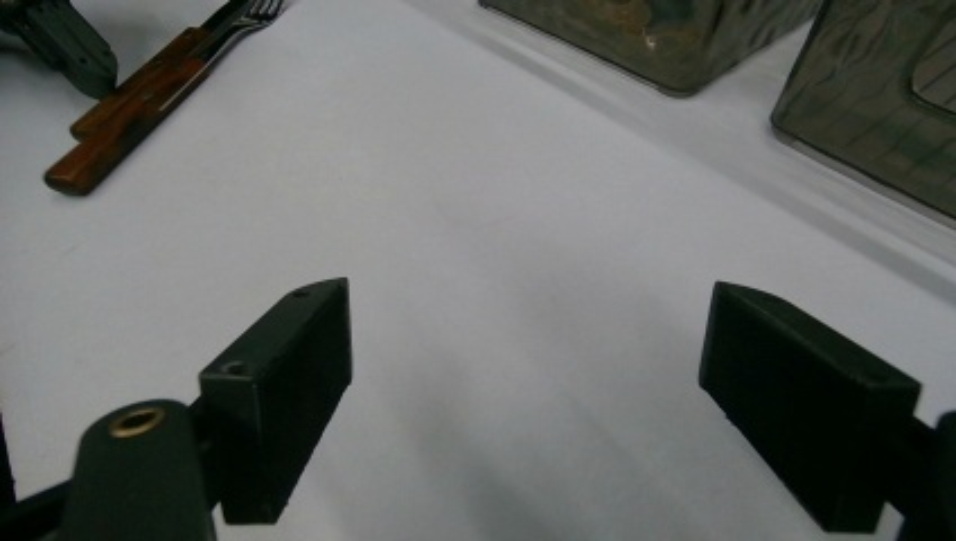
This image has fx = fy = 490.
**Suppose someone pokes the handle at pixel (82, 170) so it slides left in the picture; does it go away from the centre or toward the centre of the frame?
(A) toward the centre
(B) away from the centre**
(B)

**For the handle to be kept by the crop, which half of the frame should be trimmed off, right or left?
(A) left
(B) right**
(B)

